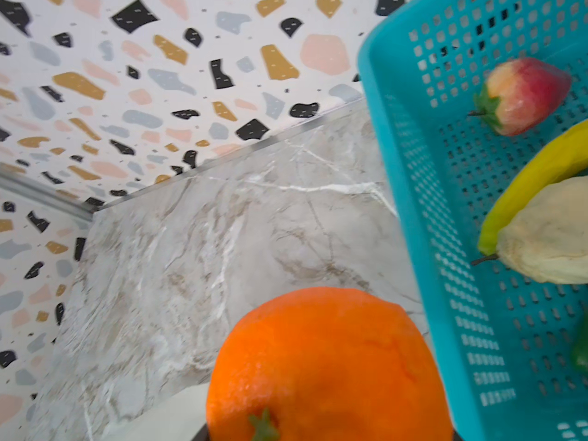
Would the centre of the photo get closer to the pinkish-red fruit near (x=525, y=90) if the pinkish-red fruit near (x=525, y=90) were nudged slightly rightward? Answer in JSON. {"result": "no"}
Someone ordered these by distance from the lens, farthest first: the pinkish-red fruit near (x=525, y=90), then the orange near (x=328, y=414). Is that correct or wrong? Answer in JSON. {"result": "correct"}
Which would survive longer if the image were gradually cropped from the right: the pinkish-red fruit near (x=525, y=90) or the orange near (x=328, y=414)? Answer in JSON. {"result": "the orange"}
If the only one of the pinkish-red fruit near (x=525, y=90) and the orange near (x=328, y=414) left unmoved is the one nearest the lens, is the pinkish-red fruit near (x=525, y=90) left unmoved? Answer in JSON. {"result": "no"}
